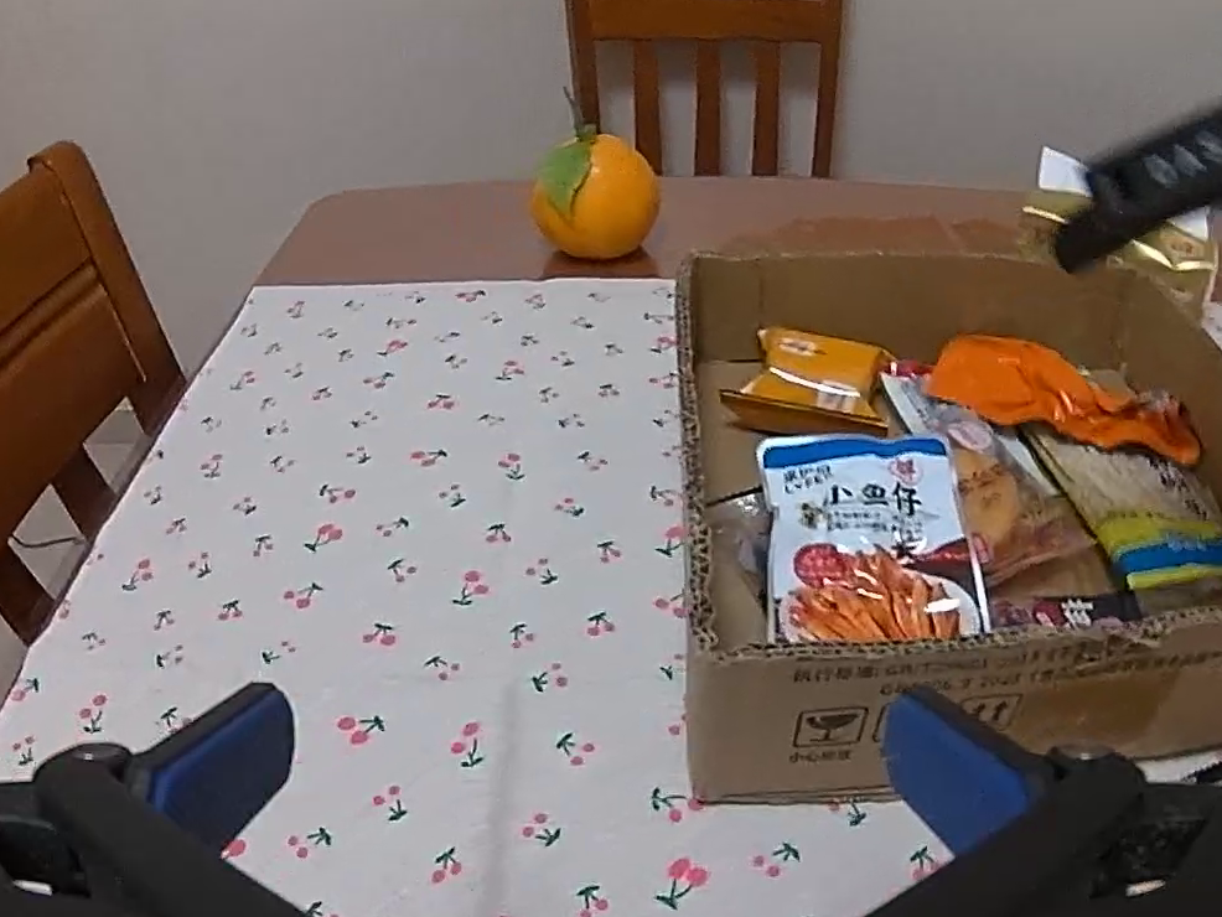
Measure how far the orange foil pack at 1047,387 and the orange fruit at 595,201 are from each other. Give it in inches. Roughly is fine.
It's about 11 inches.
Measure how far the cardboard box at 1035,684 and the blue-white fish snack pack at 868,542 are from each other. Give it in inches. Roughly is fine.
It's about 3 inches.
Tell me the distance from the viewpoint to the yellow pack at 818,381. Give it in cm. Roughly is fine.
Estimated at 38 centimetres.
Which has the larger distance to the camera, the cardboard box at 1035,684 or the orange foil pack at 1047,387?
Probably the orange foil pack.
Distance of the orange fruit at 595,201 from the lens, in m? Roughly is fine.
Roughly 0.54 metres.
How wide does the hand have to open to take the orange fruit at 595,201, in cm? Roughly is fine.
Maybe 8 centimetres.
